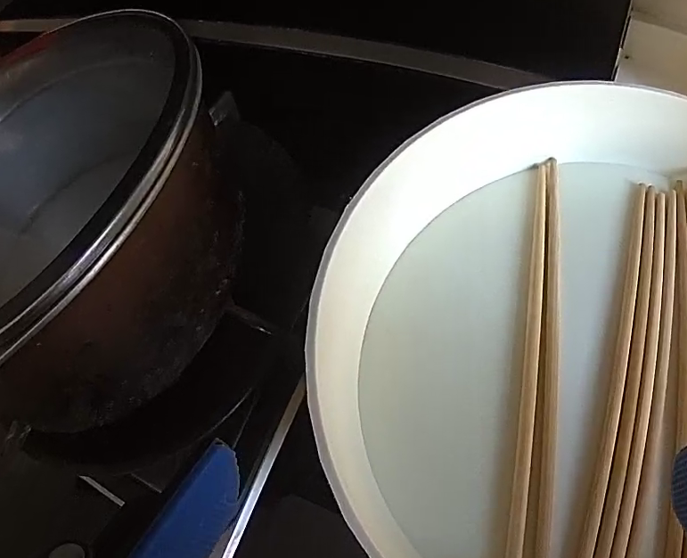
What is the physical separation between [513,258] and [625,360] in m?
0.079

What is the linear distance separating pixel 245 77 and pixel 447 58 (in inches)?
6.59

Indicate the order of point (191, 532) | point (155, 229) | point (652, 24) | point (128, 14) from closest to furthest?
1. point (191, 532)
2. point (155, 229)
3. point (128, 14)
4. point (652, 24)

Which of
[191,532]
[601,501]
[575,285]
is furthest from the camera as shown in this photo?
[575,285]

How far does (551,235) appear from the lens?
0.274 metres

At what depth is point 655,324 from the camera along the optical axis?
237 millimetres

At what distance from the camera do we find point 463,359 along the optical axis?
25.5cm

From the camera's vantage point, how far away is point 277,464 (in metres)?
0.272

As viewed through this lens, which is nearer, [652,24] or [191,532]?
[191,532]

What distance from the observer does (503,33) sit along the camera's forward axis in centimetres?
34.4

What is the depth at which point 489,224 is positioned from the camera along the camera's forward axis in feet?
0.945

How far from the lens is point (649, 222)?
26.6 cm

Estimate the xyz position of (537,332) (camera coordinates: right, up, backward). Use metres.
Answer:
(0.093, -0.026, -0.249)

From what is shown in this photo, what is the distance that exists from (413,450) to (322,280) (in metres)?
0.088

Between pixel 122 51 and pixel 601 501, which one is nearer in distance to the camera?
pixel 601 501

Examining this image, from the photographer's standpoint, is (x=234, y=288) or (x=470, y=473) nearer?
(x=470, y=473)

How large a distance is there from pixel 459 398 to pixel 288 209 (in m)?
0.135

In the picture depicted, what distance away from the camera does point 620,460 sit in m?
0.211

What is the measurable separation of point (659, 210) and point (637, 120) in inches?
2.10

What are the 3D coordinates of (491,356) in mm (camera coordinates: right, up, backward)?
(70, -38, -253)

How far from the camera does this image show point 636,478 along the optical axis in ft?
0.671

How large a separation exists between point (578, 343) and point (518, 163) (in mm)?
111

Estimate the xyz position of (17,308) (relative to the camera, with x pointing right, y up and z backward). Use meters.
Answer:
(-0.104, -0.008, -0.150)
